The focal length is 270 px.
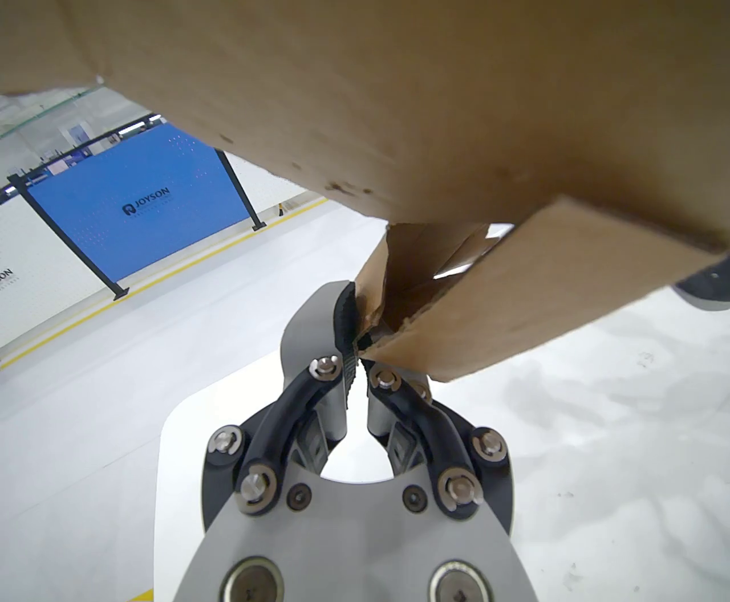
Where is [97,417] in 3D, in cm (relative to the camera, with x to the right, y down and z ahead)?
(-143.5, 60.8, 142.7)

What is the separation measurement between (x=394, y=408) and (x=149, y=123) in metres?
2.90

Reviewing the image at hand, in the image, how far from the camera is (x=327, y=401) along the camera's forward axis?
88 mm

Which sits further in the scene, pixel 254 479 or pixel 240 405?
pixel 240 405

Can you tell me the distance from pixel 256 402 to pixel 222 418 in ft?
0.17

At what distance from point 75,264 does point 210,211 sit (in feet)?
3.87

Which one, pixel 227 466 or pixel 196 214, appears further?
pixel 196 214

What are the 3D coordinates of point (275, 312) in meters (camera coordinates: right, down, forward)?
(-0.489, 0.031, 1.681)

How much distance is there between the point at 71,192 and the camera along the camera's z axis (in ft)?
6.24

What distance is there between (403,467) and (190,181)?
284.2 cm

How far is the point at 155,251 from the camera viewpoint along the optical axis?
7.902ft

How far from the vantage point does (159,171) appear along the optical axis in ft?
6.99

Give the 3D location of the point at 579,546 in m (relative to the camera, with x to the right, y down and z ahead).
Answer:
(0.184, 0.196, 0.200)

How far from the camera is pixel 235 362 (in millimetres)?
1459

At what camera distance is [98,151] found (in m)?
1.90

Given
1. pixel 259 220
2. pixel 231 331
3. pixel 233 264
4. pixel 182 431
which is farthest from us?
pixel 259 220

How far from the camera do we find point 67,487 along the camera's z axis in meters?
1.15

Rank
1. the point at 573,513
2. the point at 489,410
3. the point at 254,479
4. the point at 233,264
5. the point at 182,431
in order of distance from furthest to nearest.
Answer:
1. the point at 233,264
2. the point at 182,431
3. the point at 489,410
4. the point at 573,513
5. the point at 254,479

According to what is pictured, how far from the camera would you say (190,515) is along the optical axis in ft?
0.98

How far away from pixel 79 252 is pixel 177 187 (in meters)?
0.96

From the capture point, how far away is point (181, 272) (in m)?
2.46

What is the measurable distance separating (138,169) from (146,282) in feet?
3.29

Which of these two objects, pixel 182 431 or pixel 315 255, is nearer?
pixel 182 431
